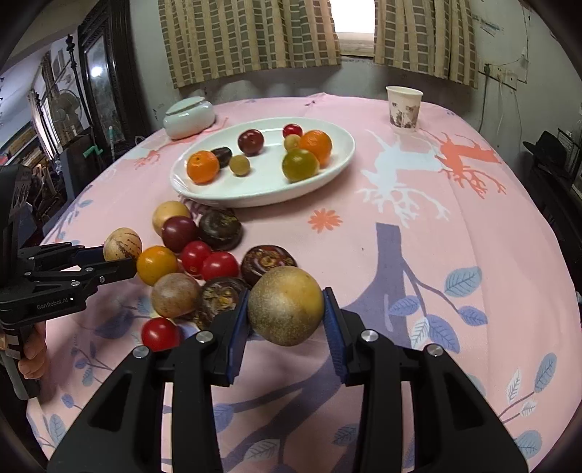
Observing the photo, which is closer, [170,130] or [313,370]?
[313,370]

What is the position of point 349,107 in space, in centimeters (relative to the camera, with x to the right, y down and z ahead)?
(14.4, -30.7, 45.3)

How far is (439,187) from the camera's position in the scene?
224 mm

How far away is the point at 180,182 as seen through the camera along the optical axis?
26.6 cm

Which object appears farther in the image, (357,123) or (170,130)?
(170,130)

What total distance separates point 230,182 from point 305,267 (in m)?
0.16

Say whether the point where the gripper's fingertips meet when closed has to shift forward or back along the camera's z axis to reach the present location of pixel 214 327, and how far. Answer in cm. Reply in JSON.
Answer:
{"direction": "back", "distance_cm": 4.5}

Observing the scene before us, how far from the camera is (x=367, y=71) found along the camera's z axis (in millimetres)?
762

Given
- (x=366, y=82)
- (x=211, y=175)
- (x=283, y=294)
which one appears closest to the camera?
(x=283, y=294)

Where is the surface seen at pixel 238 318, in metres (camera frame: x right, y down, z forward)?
(-0.021, 0.035, 0.091)

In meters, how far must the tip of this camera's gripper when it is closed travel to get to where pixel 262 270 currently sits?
0.04

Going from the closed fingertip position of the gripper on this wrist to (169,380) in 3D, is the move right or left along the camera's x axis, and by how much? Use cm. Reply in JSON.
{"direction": "left", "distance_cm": 4.3}

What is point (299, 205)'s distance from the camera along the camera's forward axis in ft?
0.78

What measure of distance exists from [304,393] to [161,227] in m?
0.21

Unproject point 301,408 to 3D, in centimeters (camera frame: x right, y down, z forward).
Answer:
(0.8, 10.5, 10.8)

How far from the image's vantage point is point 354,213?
0.718ft

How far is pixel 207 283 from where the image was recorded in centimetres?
15.0

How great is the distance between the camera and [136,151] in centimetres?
46.5

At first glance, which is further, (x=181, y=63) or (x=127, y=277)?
(x=181, y=63)

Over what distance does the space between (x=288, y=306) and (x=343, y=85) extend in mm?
1094

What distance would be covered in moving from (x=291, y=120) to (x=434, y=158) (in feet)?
0.83

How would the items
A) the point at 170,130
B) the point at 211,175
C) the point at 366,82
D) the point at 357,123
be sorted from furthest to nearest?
the point at 366,82 → the point at 170,130 → the point at 357,123 → the point at 211,175

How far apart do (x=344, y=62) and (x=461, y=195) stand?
36.71 inches

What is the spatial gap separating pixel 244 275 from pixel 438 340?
0.15 m

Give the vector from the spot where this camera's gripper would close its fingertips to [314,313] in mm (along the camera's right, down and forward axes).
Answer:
(11, 0, -28)

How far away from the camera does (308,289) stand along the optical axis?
0.10 metres

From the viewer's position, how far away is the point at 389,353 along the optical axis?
64 millimetres
